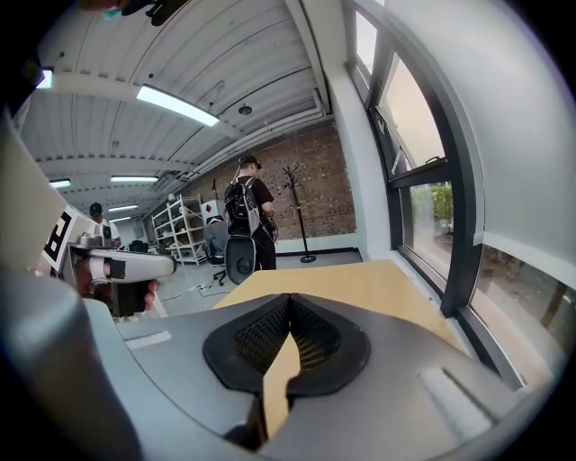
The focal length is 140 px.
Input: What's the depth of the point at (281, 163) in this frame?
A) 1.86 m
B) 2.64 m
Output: B
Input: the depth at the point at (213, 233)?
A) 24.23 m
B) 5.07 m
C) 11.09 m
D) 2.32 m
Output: D
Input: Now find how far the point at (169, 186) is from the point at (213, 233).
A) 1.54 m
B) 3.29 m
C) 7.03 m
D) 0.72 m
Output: B
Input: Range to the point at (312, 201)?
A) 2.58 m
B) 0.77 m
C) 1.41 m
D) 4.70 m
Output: A
